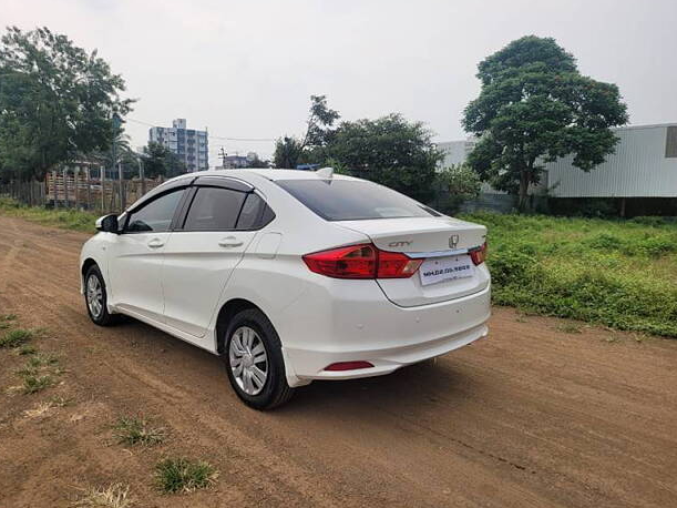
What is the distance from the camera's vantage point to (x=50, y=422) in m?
3.10

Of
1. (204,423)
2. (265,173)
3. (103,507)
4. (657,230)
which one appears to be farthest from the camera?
(657,230)

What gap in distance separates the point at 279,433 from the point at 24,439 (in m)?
1.48

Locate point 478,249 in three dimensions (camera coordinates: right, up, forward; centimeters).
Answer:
(102, 4, 357)

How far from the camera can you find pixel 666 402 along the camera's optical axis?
3.49 metres

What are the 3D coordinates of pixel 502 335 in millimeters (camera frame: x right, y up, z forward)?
(1694, -841, 5065)

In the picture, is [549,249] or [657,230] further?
[657,230]

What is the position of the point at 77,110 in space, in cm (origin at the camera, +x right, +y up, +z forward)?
(-1466, 804, 2763)

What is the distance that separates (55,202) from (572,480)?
29423 mm

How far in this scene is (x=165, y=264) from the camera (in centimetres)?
402

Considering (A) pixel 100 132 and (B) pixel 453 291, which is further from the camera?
(A) pixel 100 132

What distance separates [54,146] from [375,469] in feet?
102

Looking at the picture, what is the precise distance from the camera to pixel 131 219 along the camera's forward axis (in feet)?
15.4

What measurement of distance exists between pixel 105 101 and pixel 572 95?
2655 cm

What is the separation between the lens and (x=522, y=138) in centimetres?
2604

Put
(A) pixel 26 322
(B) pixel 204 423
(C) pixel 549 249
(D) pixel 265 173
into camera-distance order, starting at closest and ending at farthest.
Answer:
1. (B) pixel 204 423
2. (D) pixel 265 173
3. (A) pixel 26 322
4. (C) pixel 549 249

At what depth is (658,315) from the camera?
216 inches

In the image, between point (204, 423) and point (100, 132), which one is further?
point (100, 132)

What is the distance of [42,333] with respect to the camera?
487 centimetres

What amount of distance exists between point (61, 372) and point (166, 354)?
32.2 inches

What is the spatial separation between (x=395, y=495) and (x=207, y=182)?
106 inches

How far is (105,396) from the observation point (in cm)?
347

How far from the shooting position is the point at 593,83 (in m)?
25.3
